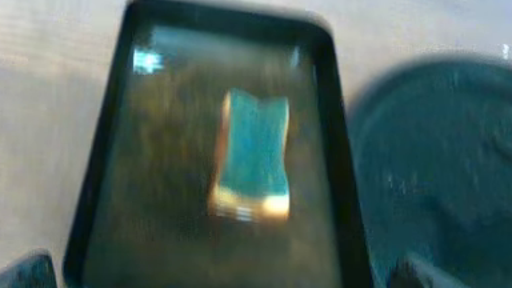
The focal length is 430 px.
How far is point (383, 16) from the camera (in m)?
0.488
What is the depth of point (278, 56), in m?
0.418
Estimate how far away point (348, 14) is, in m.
0.479
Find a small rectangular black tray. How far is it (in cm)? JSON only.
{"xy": [159, 256], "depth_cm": 28.8}
